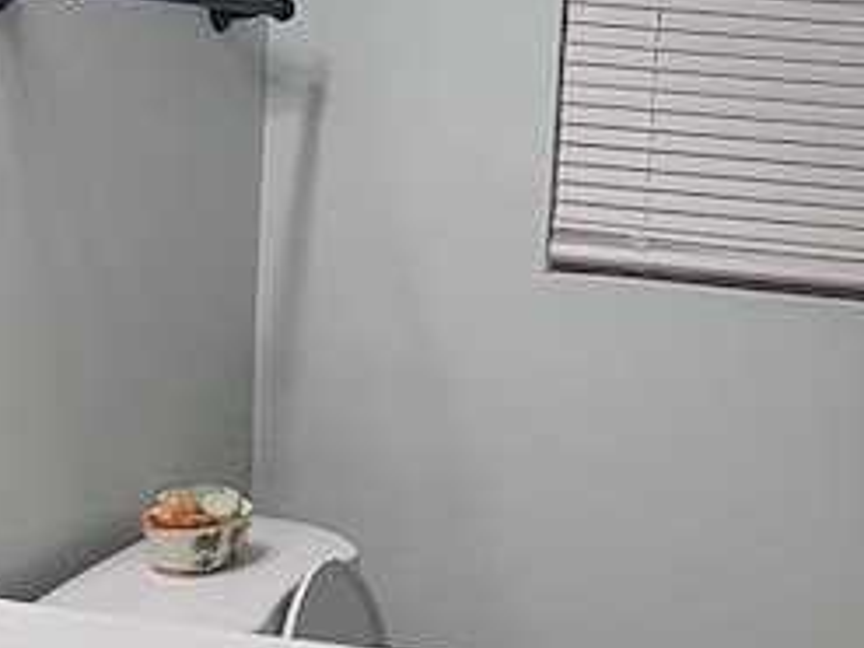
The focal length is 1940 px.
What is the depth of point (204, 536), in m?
2.06
